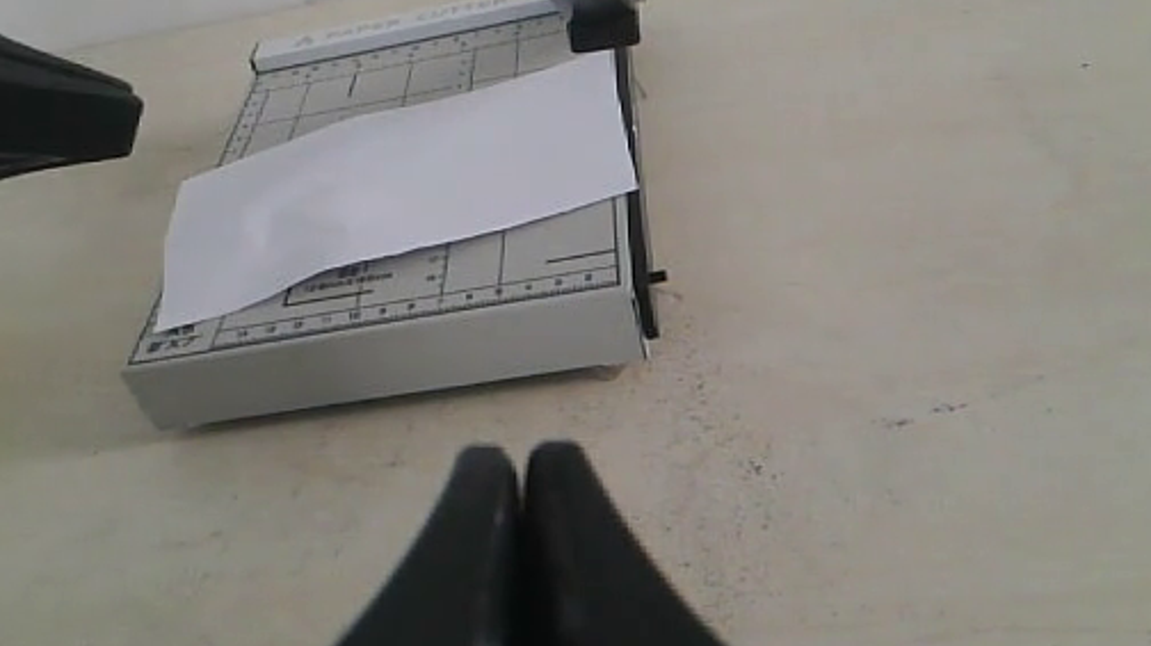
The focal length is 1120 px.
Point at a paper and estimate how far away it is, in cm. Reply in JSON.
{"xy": [517, 151], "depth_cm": 43.3}
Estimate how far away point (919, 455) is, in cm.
32.4
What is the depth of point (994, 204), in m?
0.40
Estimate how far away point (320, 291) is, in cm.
39.3
